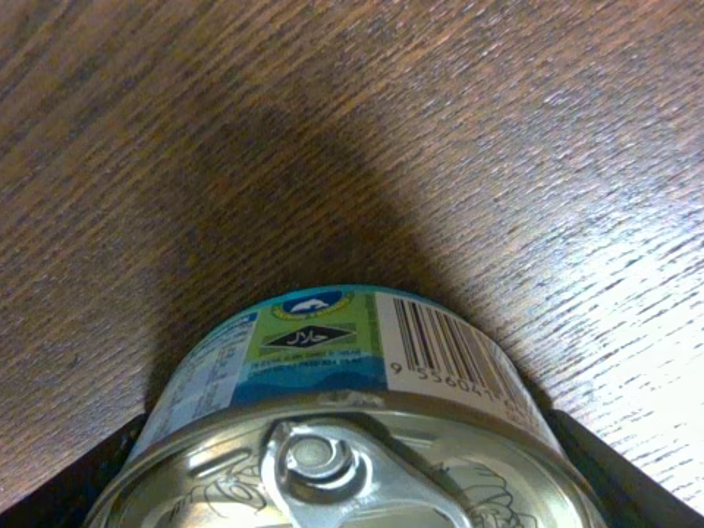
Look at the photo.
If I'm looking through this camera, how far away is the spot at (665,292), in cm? around 8.5 centimetres
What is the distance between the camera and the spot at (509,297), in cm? around 8.5 centimetres
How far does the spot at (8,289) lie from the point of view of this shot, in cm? around 8.6 centimetres
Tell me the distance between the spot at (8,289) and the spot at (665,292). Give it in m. around 0.119 metres
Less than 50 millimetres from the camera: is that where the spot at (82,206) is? no
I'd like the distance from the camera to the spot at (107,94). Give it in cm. around 7.3 centimetres
